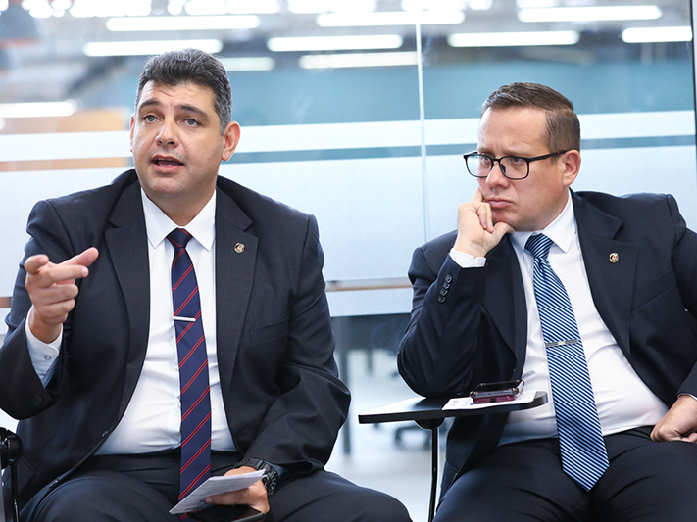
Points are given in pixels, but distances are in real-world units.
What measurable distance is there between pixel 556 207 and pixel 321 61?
2.24 m

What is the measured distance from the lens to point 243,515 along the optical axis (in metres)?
3.59

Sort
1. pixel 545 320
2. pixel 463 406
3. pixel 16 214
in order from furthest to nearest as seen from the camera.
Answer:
pixel 16 214
pixel 545 320
pixel 463 406

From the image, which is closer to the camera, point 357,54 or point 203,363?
point 203,363

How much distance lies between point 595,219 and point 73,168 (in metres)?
2.55

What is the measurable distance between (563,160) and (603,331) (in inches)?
22.9

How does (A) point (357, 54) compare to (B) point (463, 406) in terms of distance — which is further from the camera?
(A) point (357, 54)

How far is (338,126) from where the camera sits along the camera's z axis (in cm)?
687

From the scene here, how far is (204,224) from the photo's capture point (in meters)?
4.54

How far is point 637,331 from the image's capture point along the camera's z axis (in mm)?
4549

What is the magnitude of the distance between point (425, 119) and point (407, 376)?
2.53 m

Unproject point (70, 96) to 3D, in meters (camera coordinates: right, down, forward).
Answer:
(-1.20, -0.71, 6.55)

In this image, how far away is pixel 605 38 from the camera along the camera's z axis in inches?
282

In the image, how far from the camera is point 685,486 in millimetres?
3889

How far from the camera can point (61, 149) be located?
6.50 m

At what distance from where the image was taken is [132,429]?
413cm

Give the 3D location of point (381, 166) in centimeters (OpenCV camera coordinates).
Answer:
(15, -43, 689)

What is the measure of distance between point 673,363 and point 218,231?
4.72ft

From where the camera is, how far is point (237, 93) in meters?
6.79

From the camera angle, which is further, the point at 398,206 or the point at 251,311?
the point at 398,206

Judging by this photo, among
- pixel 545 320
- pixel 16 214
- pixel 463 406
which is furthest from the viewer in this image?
pixel 16 214

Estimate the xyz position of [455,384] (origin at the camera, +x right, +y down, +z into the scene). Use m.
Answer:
(0.32, 0.37, 4.55)

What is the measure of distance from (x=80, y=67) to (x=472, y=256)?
2732mm
